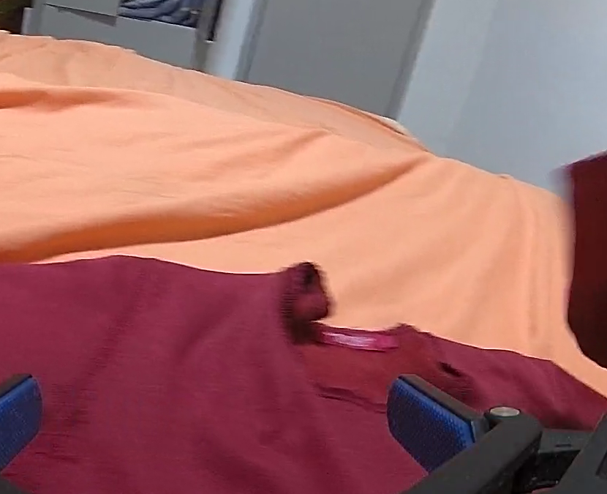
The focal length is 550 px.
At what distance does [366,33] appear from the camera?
2777 mm

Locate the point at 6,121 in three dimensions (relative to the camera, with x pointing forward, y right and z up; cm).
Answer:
(55.0, -33.7, 14.6)

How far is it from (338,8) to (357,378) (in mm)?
2738

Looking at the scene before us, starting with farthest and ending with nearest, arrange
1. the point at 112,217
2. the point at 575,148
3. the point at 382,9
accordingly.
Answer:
the point at 382,9, the point at 575,148, the point at 112,217

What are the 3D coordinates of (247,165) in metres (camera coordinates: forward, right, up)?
(0.649, -0.066, 0.097)

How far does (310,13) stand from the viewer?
8.802 feet

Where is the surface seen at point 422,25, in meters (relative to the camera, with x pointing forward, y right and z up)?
(2.784, 0.686, 1.200)

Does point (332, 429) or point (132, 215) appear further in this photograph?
point (132, 215)

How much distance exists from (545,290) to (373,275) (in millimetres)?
236

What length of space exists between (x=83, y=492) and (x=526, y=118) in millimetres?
2579

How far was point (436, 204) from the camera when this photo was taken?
726 mm

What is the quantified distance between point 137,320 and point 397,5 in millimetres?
2840

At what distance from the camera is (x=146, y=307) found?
0.963 ft

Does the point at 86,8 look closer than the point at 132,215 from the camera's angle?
No

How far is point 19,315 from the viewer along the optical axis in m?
0.27

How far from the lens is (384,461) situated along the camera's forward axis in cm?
24.5

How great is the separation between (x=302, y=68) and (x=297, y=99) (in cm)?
135.7

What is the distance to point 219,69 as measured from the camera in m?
2.75

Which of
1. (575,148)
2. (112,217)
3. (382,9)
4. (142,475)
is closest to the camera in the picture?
(142,475)

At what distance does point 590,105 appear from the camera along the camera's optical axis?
76.84 inches

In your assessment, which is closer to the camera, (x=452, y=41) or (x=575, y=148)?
(x=575, y=148)

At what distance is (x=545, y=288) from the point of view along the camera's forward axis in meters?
0.61

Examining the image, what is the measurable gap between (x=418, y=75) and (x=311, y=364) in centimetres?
289.1
